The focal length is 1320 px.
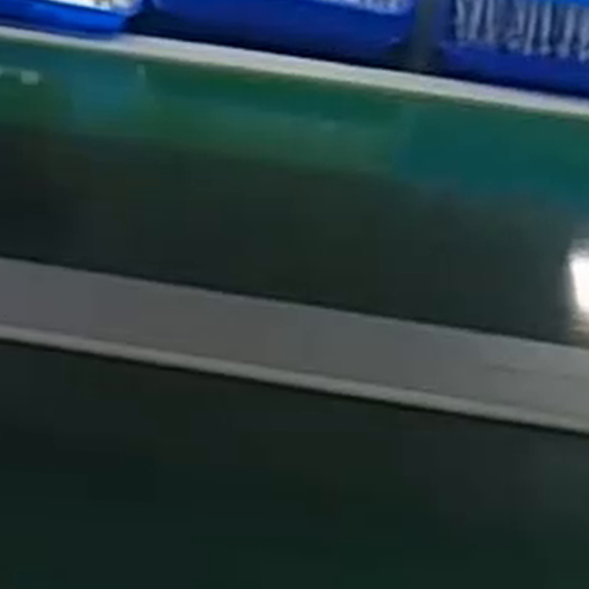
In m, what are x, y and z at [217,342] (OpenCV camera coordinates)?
(-0.060, 0.037, 1.026)

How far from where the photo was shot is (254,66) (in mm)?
1243

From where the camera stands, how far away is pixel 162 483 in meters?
1.051

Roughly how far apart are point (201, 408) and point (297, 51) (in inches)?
14.93

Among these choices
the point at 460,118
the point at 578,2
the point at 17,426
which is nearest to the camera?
the point at 17,426

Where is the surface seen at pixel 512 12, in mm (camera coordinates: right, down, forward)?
(203, -263, 1238)

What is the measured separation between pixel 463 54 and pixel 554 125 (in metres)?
0.108

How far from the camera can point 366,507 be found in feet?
3.440

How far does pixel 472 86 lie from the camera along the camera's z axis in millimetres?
1261

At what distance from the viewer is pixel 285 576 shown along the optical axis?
1.043 meters

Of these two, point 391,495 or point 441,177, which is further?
point 441,177

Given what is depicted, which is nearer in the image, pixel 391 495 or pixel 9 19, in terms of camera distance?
pixel 391 495

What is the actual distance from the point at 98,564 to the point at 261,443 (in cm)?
15.9

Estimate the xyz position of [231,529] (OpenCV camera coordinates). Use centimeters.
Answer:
(-5.1, 18.6, 105.6)

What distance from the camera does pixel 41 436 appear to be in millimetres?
1011

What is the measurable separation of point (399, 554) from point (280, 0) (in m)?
0.503

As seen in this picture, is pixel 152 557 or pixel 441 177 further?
pixel 441 177

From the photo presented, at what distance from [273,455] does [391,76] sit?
1.337 ft

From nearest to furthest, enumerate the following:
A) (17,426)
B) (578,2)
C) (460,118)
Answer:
(17,426)
(578,2)
(460,118)

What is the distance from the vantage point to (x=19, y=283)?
3.211 feet

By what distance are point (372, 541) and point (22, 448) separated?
0.927ft

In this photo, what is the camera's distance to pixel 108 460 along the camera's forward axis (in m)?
1.038

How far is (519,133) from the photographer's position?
50.09 inches
